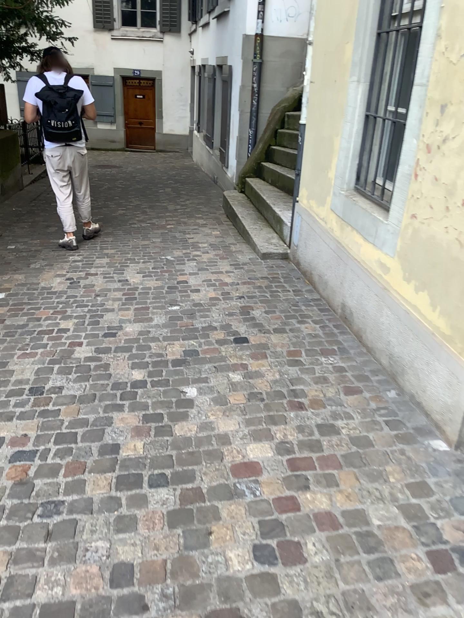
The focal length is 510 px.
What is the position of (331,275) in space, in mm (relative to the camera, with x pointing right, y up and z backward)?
(682, 185, -3494)

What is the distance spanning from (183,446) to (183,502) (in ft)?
1.04

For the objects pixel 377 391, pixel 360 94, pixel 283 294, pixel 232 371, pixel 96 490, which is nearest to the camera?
pixel 96 490

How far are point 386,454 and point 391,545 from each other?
47cm

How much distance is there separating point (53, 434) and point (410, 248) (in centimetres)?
181

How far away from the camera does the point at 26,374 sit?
8.82ft

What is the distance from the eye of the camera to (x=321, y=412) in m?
2.35

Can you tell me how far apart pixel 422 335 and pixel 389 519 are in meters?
0.85

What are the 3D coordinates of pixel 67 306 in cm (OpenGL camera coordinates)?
(-113, -3, -355)

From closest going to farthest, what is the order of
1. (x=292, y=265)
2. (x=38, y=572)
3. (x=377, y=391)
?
(x=38, y=572) < (x=377, y=391) < (x=292, y=265)

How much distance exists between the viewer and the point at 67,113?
444cm

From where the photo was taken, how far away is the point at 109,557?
5.30 ft

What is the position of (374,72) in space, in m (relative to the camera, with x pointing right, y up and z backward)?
(0.85, 1.36, -3.02)

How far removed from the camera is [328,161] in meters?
3.72

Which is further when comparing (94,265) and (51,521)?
(94,265)

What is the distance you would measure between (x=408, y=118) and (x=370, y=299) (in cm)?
97

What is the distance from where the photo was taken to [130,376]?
8.77ft

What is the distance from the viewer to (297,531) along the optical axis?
5.60 feet

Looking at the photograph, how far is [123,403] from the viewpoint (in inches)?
96.1

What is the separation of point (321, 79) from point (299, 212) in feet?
3.11

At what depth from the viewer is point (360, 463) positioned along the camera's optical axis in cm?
202

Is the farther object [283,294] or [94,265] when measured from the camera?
[94,265]
